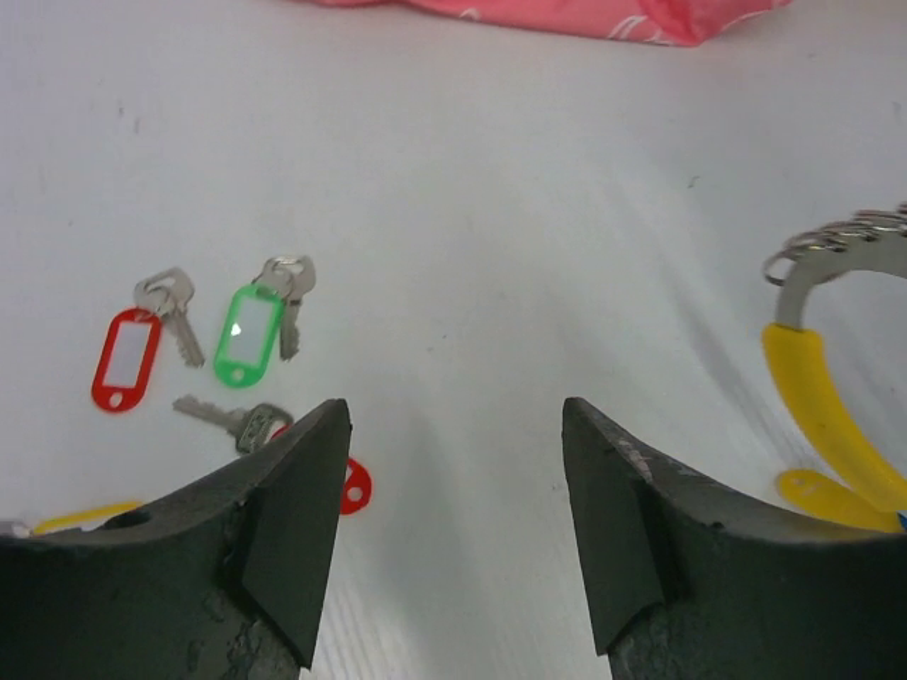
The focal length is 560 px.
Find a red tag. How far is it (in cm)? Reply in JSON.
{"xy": [133, 333], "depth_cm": 24.7}
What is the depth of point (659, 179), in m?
0.289
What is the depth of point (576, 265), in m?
0.269
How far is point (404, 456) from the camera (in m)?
0.233
